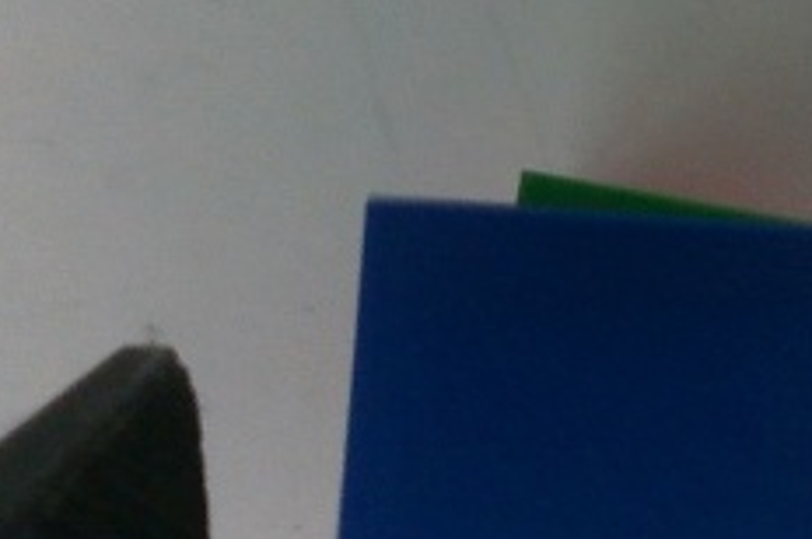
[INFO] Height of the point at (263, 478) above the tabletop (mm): 0
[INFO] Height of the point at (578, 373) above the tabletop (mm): 100
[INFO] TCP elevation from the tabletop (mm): 167
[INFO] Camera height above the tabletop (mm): 289
